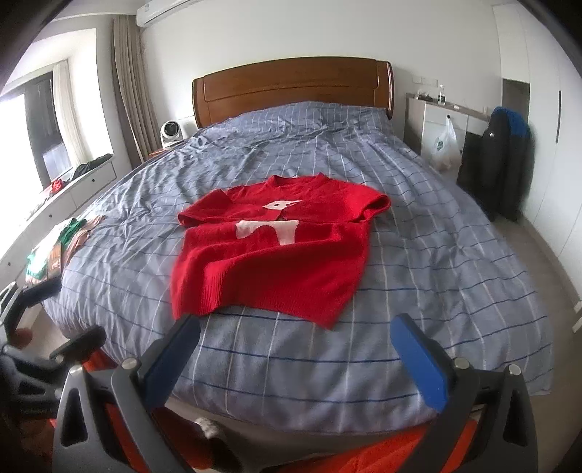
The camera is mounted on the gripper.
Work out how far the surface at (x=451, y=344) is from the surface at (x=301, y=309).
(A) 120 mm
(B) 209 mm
B
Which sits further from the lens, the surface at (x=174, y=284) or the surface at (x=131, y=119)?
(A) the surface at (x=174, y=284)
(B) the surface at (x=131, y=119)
B
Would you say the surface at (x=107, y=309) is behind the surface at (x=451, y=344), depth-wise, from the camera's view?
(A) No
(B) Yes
B
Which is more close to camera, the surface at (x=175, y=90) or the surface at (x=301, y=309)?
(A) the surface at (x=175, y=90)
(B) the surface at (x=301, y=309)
B
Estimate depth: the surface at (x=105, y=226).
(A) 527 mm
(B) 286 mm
A
